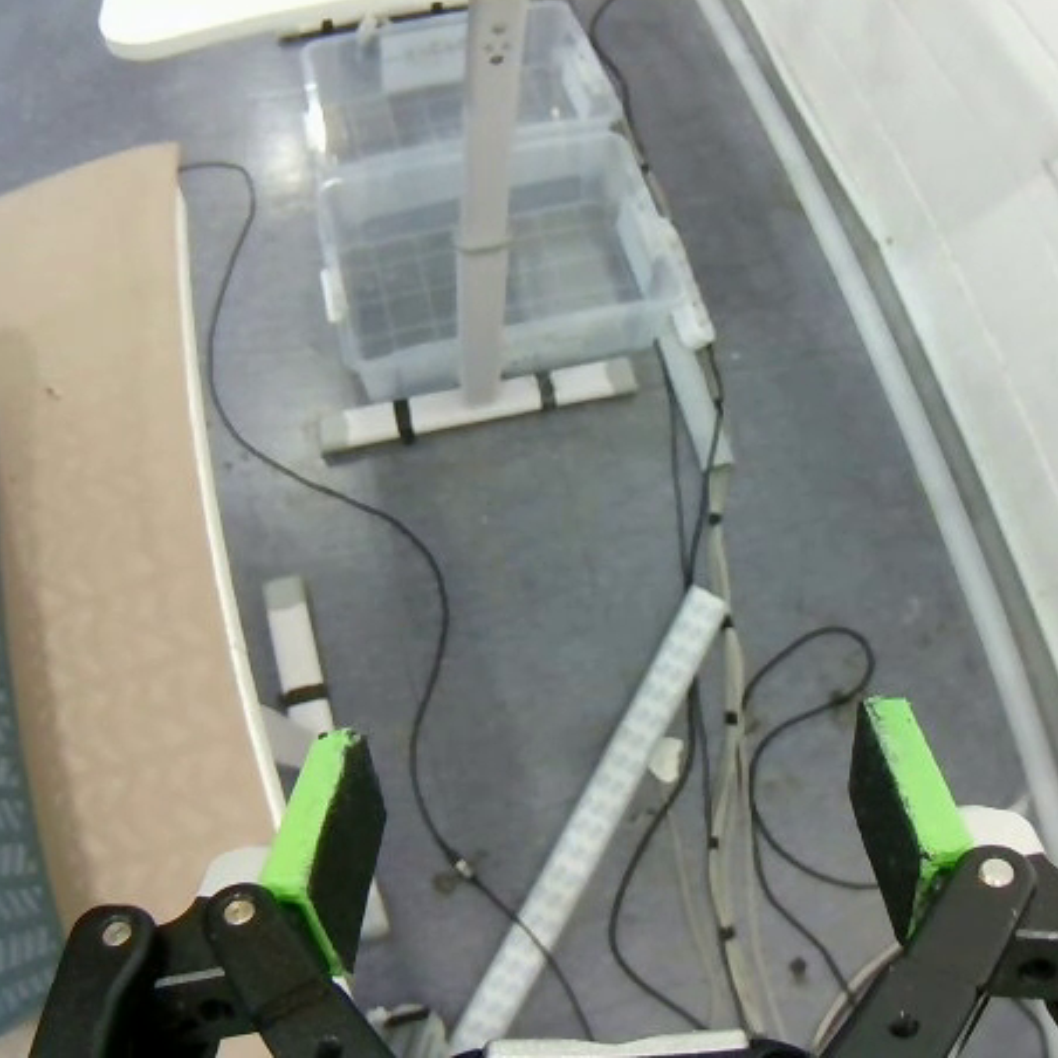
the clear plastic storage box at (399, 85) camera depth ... 57.5 inches
